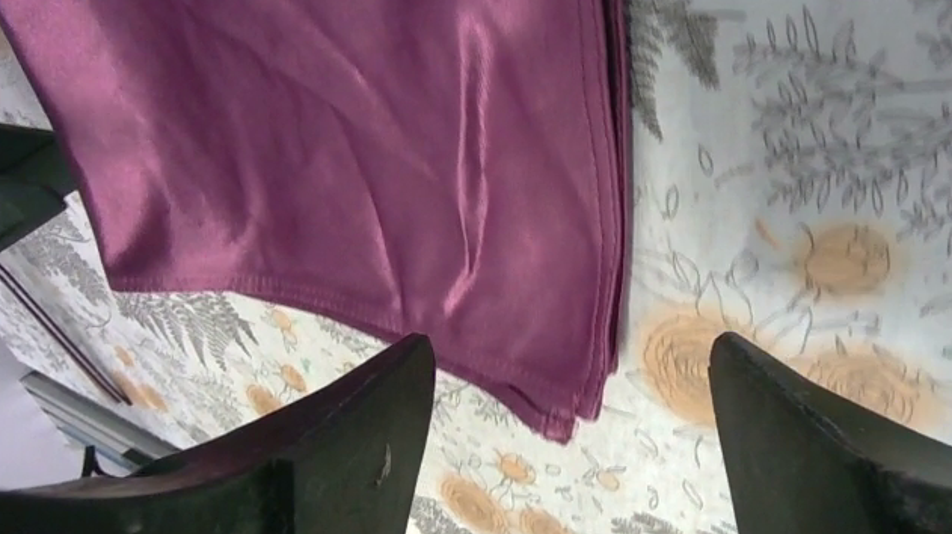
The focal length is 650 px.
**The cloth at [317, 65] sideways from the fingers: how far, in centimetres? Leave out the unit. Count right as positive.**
-7.7

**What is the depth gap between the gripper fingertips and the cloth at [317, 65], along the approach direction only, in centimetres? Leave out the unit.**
9.1

